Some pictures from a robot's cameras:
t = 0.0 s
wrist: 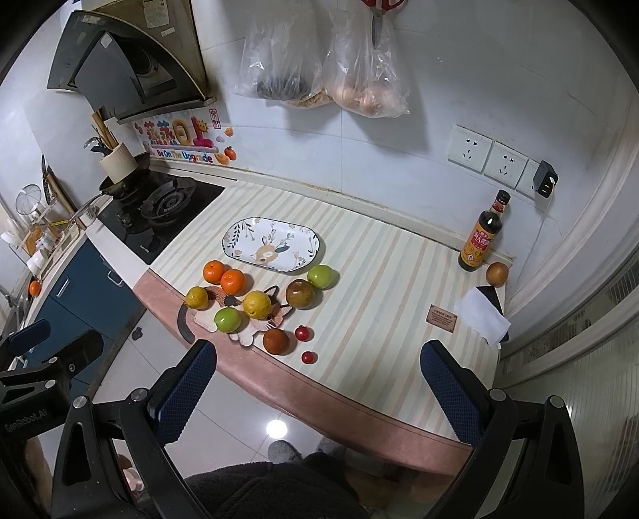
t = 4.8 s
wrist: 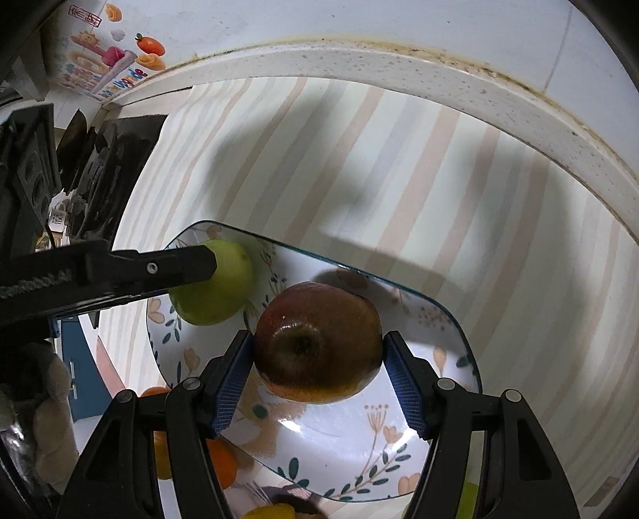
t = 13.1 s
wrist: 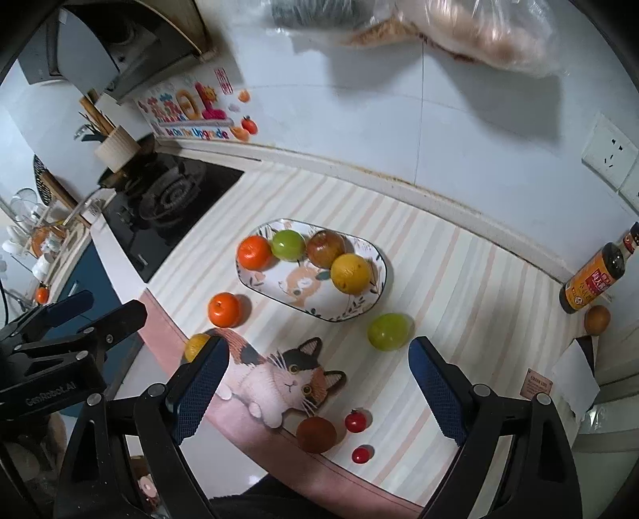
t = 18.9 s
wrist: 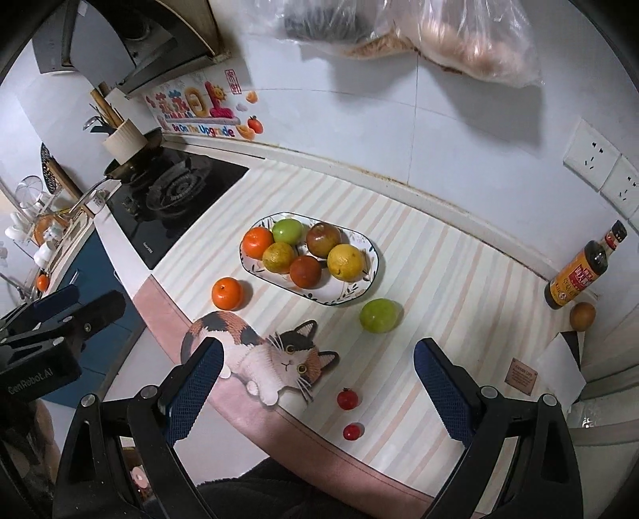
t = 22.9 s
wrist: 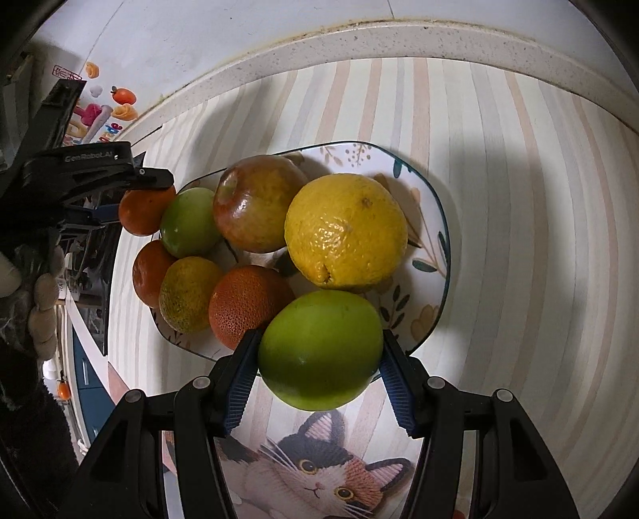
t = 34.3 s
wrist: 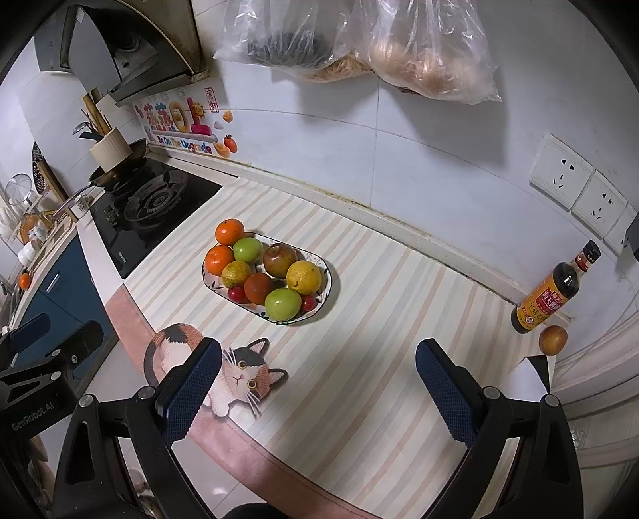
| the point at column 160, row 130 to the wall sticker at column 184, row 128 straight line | 26.6 cm. |
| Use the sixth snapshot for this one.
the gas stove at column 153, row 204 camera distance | 64.9 cm. |
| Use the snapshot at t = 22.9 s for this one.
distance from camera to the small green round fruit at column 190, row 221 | 16.4 cm. |
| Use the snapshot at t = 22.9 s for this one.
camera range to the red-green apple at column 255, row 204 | 12.7 cm. |
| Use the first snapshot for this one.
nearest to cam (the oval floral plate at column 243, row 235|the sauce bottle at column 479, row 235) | The sauce bottle. |
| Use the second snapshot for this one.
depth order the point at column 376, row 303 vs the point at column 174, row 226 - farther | The point at column 174, row 226. |
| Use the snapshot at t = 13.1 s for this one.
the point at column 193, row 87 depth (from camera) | 50.2 cm. |
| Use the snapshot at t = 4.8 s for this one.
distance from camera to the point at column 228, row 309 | 14.3 cm. |
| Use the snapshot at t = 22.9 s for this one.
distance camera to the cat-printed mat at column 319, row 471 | 14.8 cm. |
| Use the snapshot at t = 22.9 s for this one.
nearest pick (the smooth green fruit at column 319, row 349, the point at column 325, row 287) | The smooth green fruit at column 319, row 349. |
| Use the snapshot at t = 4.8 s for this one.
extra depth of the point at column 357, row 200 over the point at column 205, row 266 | 4.3 cm. |
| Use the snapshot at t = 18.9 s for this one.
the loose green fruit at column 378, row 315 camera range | 35.9 cm. |
